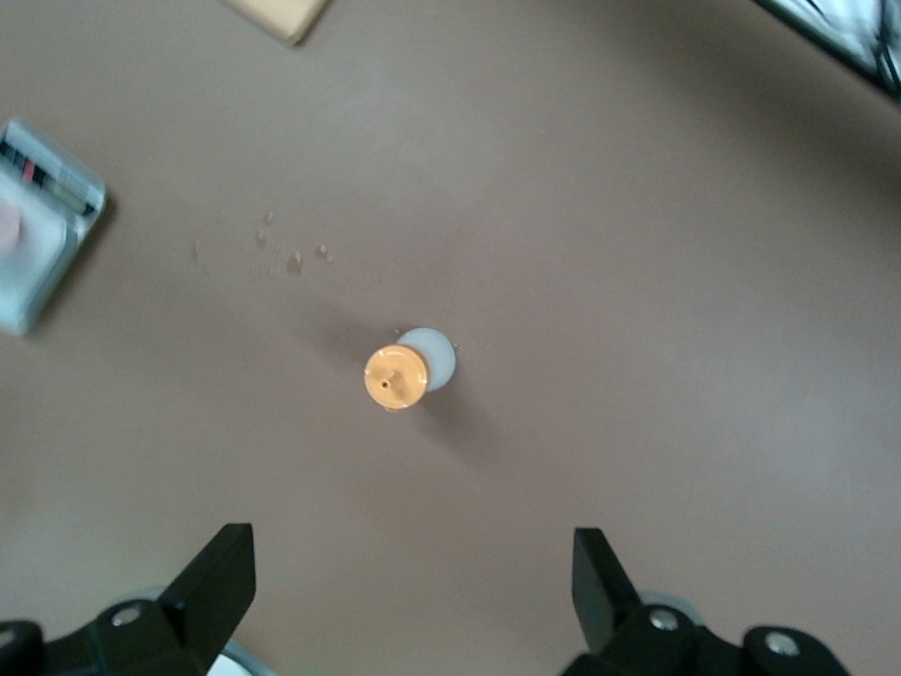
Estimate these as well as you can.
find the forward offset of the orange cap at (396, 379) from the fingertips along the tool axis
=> About 290 mm
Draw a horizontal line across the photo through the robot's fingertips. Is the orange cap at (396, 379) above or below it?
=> Above
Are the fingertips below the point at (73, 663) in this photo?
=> No
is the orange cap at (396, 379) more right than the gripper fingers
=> No
